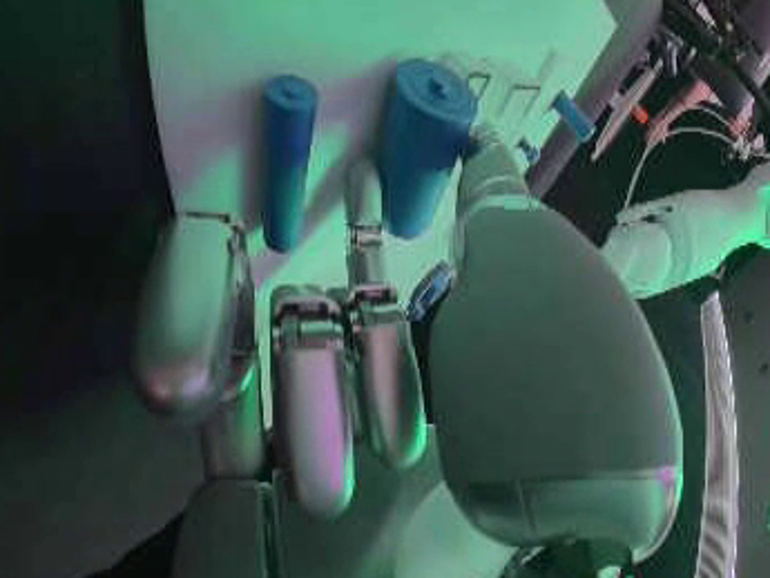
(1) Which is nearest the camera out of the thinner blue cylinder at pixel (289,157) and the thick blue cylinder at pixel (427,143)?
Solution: The thinner blue cylinder
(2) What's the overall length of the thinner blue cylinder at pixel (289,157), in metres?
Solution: 0.050 metres
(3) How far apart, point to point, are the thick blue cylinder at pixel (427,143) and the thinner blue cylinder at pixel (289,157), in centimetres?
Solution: 5.4 centimetres
